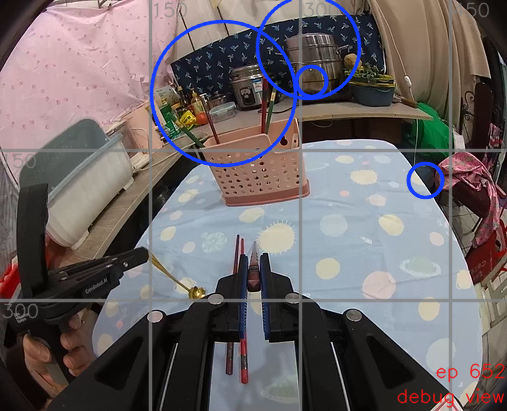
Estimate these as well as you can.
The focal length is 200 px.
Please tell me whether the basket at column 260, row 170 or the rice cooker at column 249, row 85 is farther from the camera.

The rice cooker

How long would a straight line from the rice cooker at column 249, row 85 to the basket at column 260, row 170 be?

79.0 centimetres

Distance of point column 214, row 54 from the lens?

98.6 centimetres

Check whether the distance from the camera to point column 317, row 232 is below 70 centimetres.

Yes

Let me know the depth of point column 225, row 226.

39.0 centimetres

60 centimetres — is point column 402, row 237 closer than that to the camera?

Yes

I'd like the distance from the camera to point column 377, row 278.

21.7 centimetres

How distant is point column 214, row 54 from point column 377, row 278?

145.6 centimetres

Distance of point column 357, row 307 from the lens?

20.1 centimetres

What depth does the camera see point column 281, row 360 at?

18.2 centimetres

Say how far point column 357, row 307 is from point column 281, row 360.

11.3 centimetres

